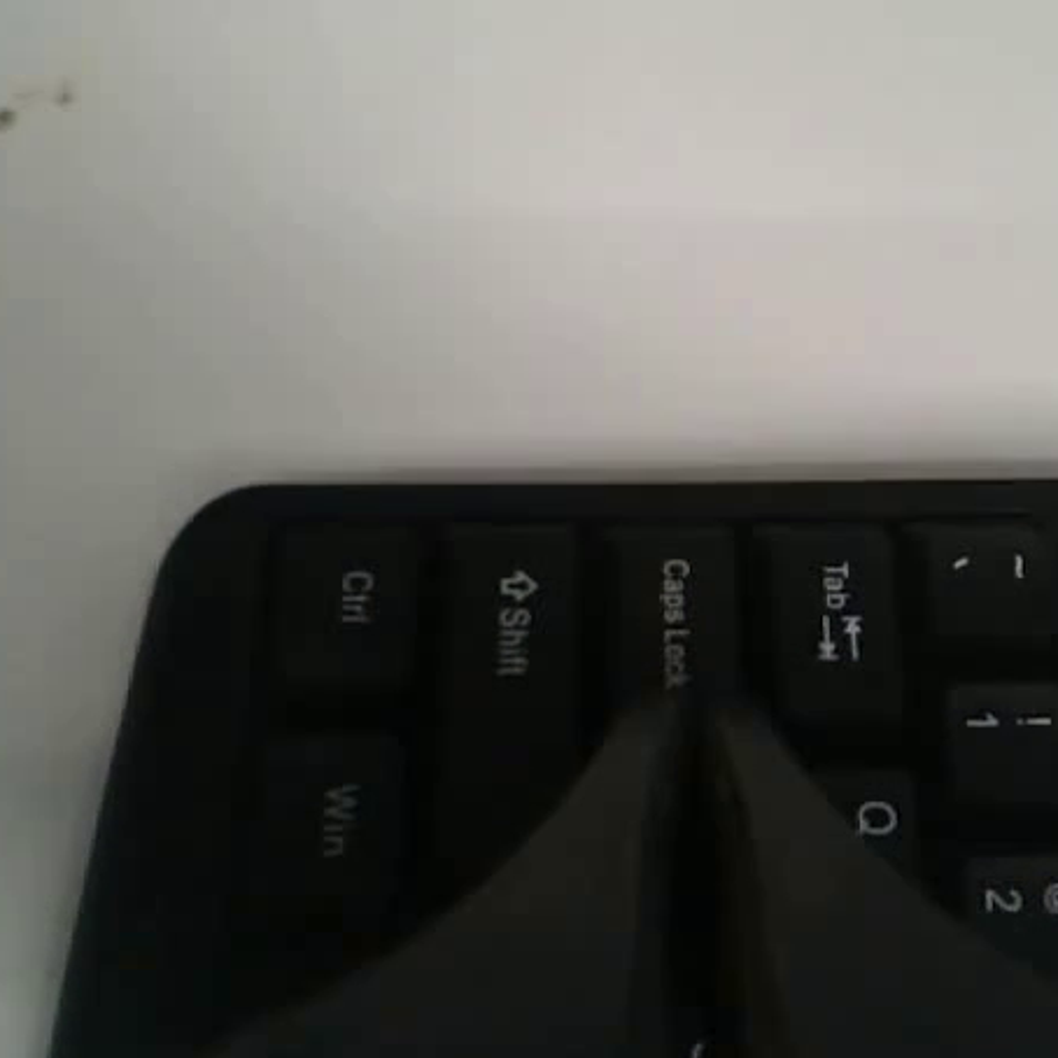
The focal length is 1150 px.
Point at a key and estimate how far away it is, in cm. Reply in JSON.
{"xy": [348, 581], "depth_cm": 13.5}
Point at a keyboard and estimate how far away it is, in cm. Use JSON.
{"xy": [1033, 688], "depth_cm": 13.3}
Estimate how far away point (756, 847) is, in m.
0.083
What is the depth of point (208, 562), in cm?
13.9
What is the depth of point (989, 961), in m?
0.068
